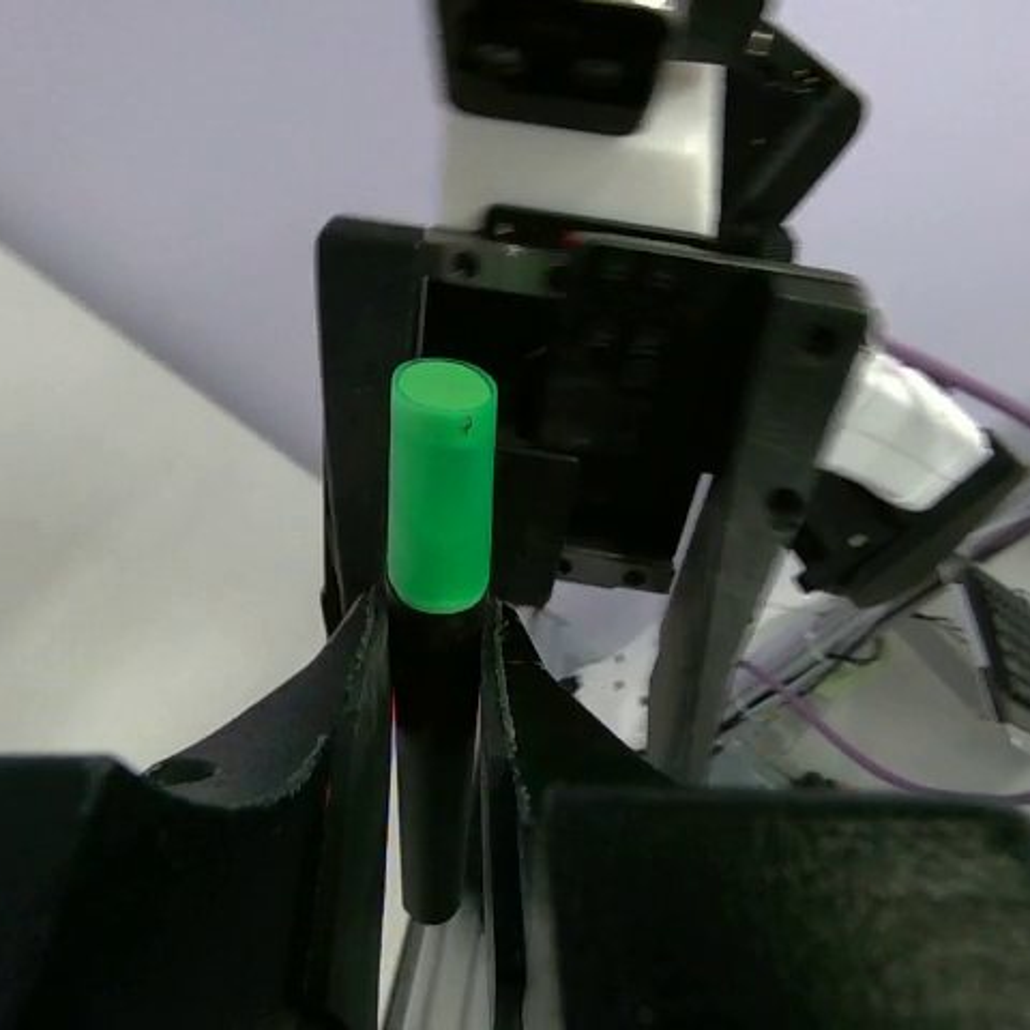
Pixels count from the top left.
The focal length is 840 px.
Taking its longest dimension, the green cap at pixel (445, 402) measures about 4 cm.
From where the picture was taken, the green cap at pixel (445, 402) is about 12 cm away.
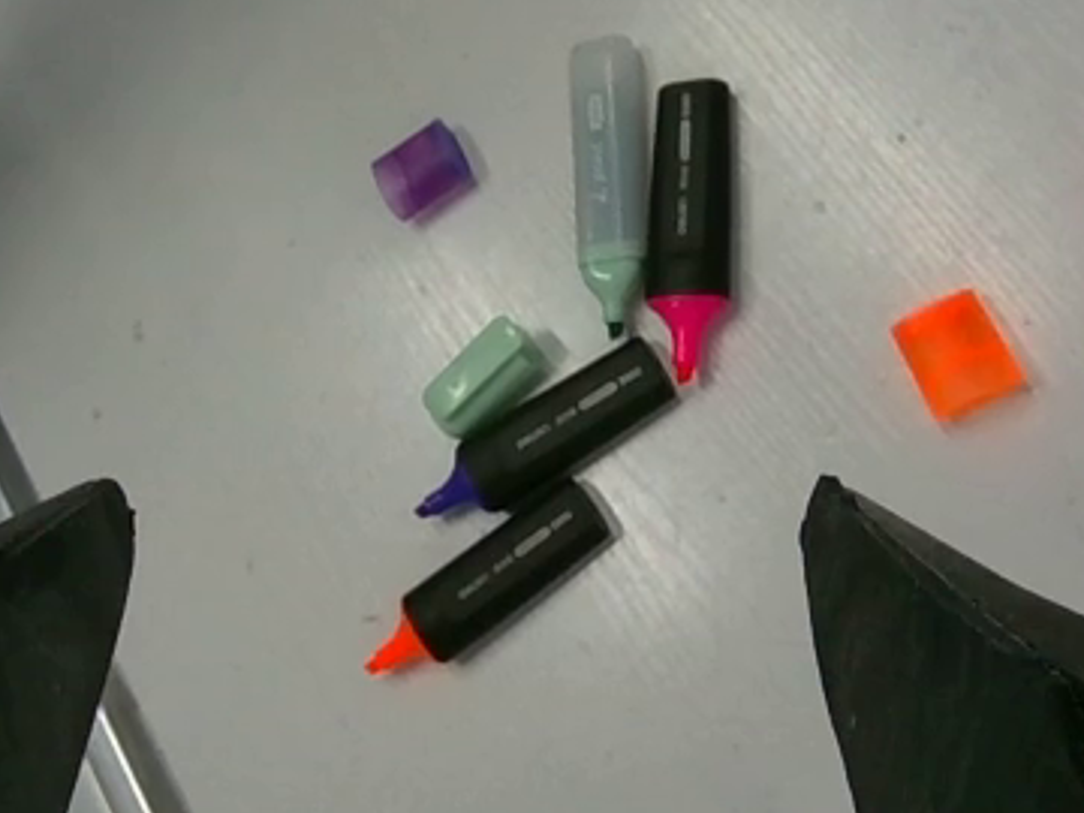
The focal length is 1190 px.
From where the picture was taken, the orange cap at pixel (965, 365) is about 33 cm away.
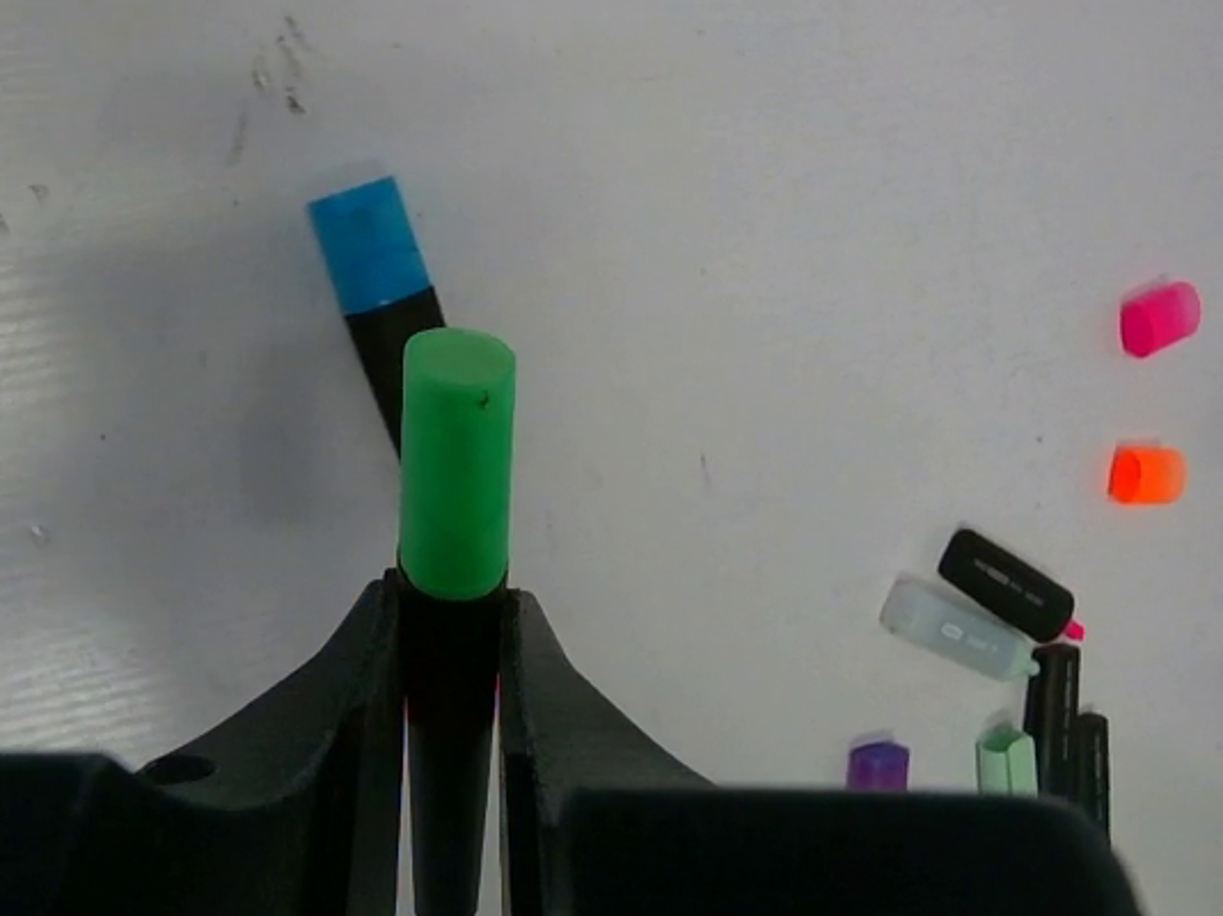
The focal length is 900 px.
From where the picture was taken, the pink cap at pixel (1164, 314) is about 39 cm away.
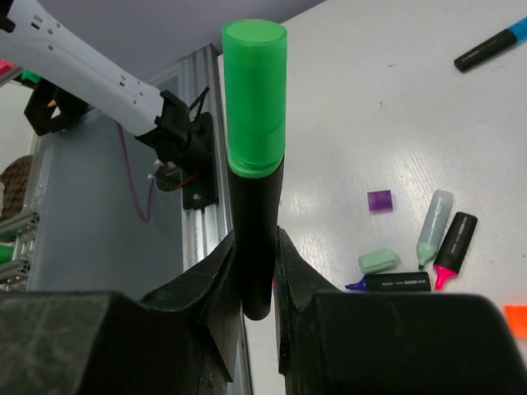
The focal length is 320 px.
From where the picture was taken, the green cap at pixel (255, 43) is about 7 cm away.
